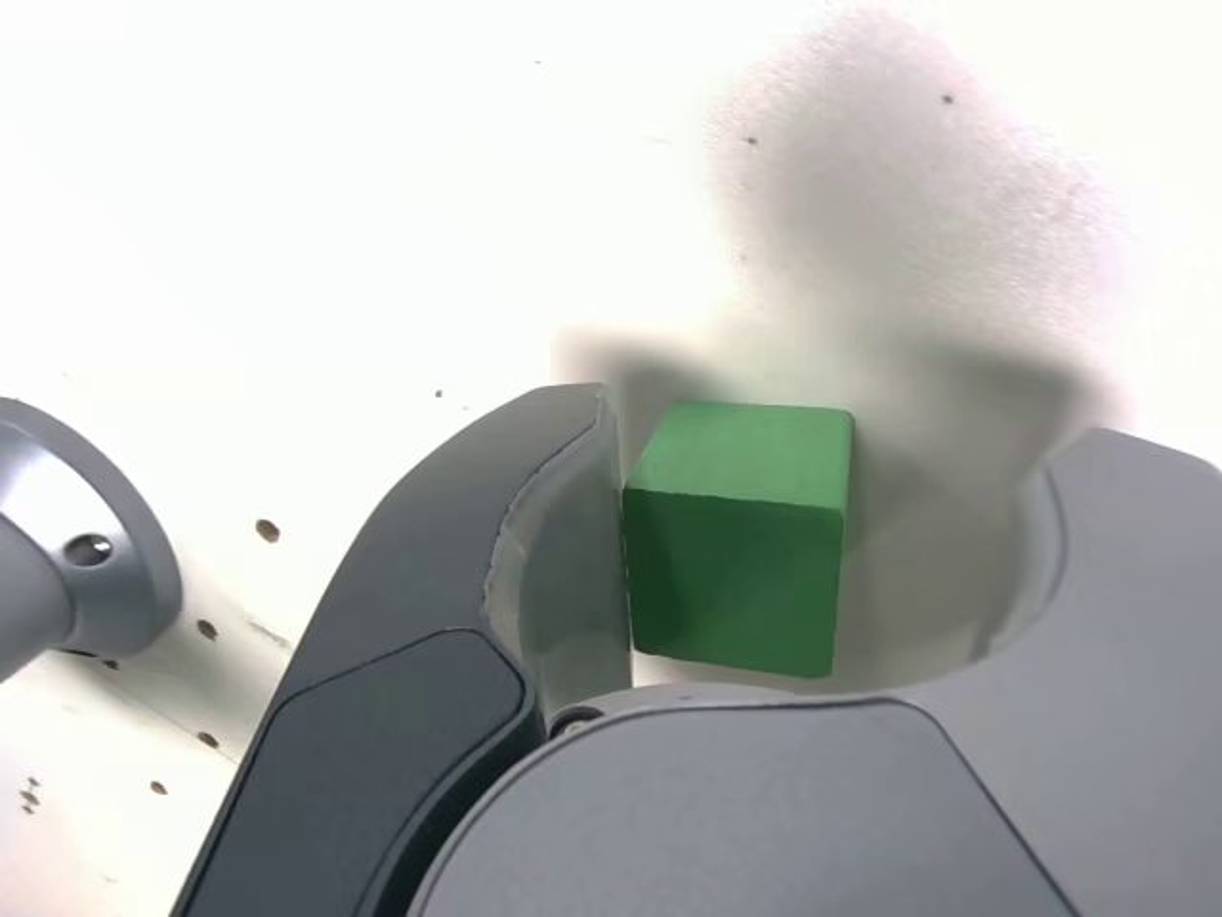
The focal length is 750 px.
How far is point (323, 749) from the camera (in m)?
0.065
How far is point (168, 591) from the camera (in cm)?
25.9
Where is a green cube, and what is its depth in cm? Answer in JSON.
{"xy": [741, 547], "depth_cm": 13.3}
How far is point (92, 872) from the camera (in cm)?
42.6
